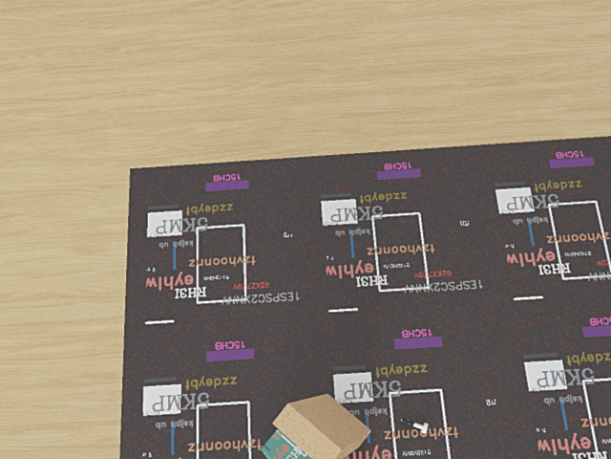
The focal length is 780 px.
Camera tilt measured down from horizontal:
67 degrees
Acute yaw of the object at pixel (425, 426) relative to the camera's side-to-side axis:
21 degrees
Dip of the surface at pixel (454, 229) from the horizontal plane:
0 degrees
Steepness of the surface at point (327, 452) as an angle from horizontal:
17 degrees
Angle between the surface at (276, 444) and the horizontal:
0 degrees
